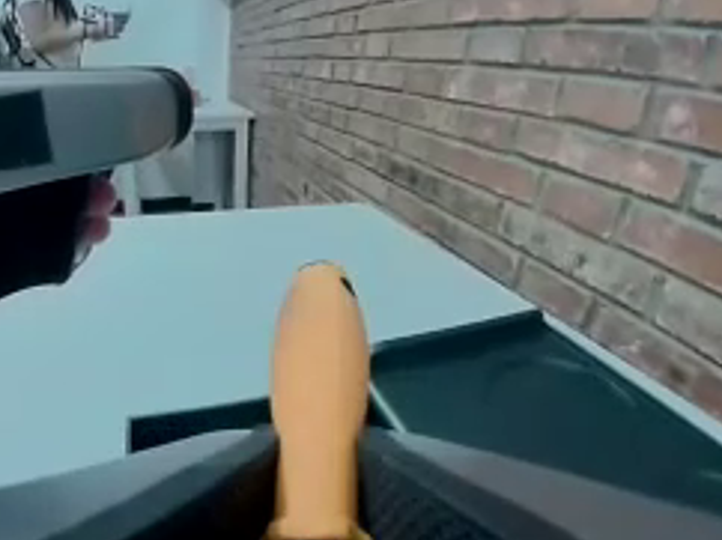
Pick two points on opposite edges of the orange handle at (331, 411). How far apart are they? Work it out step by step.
True size ≈ 2.4 cm
Edges: (272, 411), (365, 411)
Size in pixels = 365 - 272 = 93 px
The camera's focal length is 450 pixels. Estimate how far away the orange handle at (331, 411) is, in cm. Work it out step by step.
Depth = focal length · true size / size in pixels = 450 · 2.4 / 93 = 11.6 cm
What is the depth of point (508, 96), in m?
0.583
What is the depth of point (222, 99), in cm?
247.7
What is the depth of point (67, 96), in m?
0.107
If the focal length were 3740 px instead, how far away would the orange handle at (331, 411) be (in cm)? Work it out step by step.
Depth = focal length · true size / size in pixels = 3740 · 2.4 / 93 = 96.5 cm
